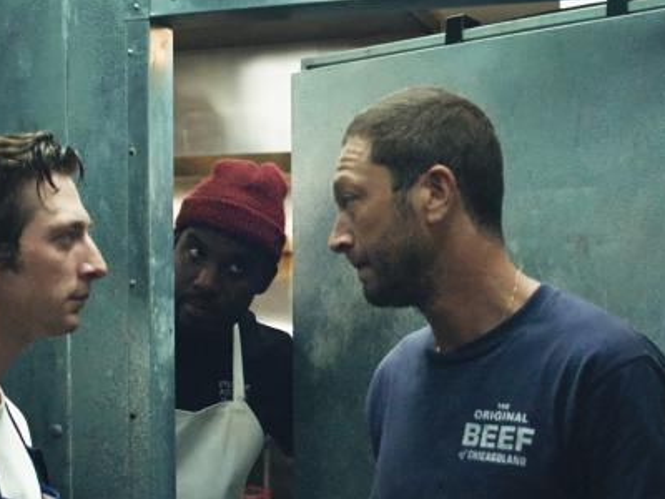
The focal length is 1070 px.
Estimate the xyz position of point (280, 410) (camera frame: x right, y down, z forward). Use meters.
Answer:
(-0.14, 0.41, 2.72)

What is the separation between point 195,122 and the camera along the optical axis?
4.01 m

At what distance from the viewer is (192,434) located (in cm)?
263

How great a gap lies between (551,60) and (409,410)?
739 mm

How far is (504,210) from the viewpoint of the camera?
2093 millimetres

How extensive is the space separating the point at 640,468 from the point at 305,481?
3.24ft

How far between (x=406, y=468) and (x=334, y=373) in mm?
608

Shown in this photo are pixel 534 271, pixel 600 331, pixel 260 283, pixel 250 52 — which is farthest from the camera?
pixel 250 52

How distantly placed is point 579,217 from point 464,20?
476 millimetres

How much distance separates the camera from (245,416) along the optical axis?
105 inches

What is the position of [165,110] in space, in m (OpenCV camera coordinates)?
(-0.35, -0.29, 2.21)

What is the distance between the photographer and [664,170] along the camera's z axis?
195cm

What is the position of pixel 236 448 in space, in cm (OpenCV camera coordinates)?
(-24, 49, 263)

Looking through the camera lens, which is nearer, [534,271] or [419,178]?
[419,178]

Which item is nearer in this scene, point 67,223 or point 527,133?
point 67,223

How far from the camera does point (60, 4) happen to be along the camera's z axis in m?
2.25

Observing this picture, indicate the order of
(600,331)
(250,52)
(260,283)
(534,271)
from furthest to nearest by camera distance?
(250,52)
(260,283)
(534,271)
(600,331)

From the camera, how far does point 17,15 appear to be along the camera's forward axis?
2.27 metres

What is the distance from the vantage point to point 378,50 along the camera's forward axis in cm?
230

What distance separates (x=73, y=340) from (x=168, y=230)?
12.0 inches

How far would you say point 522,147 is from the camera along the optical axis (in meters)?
2.08

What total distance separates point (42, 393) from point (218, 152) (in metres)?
1.90

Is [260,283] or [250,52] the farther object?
[250,52]
